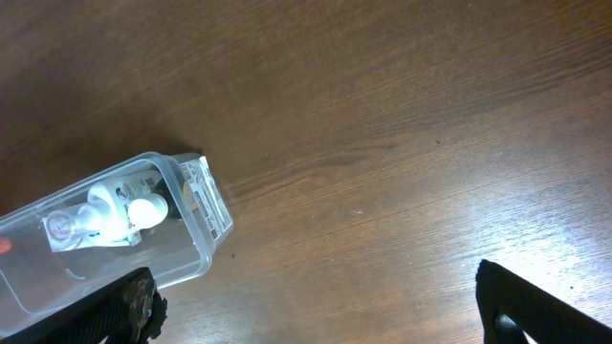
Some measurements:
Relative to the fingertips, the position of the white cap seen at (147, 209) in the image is higher.
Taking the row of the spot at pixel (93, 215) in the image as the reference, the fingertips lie below it.
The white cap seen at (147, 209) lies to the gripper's left.
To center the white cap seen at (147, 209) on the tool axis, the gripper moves 0.14 metres to the left and 0.08 metres down.
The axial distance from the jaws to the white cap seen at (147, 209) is 0.17 metres.
